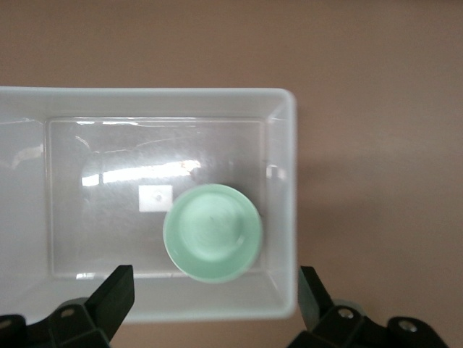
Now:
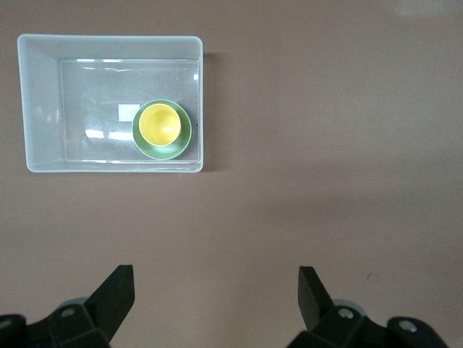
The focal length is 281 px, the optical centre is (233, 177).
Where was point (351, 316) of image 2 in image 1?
on the gripper
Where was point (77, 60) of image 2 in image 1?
[76, 120]
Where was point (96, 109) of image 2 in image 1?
[104, 193]
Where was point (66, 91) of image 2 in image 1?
[57, 167]
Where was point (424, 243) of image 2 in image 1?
out of view
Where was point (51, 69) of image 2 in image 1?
[33, 134]
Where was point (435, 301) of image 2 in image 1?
out of view
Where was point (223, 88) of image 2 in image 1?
[302, 159]
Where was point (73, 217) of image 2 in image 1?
out of view
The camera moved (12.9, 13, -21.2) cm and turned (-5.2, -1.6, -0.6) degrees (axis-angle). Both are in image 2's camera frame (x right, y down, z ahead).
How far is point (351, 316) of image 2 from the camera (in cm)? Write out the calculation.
Same point in image 1: it moves with the camera, so can't triangulate
Depth by eye ≈ 10.2 cm
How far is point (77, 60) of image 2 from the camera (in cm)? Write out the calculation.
Same point in image 1: (76, 120)
Lens distortion: small
Corrected for the turn = (76, 120) rotated by (5.2, 1.6, 0.6) degrees = (83, 92)
Shift in y = 92 − 60 = 32 px
Pixels from centre = 92 − 177 = -85 px
Depth = (focal length × move down − pixels from centre × move ahead) / shift = (281 × 13 − (-85) × (-21.2)) / 32 = (3653 − 1802) / 32 = 1851 / 32 = 57.8 cm
